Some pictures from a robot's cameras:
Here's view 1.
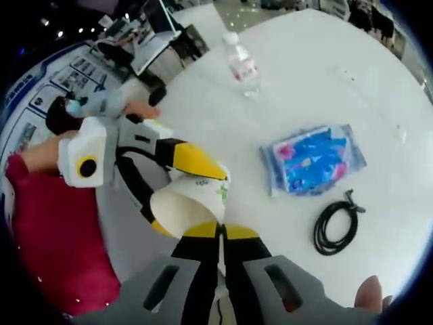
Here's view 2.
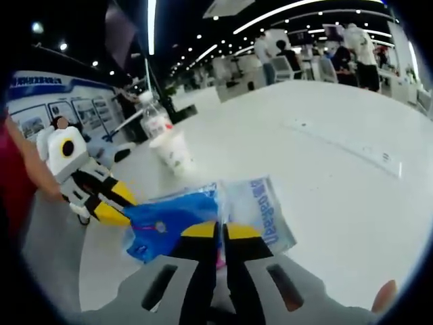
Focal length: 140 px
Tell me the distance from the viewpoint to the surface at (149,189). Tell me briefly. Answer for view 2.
Depth: 27.3cm.

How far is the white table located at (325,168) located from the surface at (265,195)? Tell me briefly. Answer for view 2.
Somewhere around 10.3cm.

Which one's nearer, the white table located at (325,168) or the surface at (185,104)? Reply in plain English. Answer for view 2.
The white table located at (325,168), by the look of it.

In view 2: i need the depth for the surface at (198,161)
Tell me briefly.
Roughly 29.9cm from the viewpoint.

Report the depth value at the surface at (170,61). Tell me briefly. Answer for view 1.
Somewhere near 128.6cm.

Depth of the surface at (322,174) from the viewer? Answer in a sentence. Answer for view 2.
I'd estimate 16.0cm.

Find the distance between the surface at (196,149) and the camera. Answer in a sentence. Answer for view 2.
It's 35.0cm away.

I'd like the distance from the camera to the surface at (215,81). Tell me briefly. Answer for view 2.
About 475.0cm from the camera.

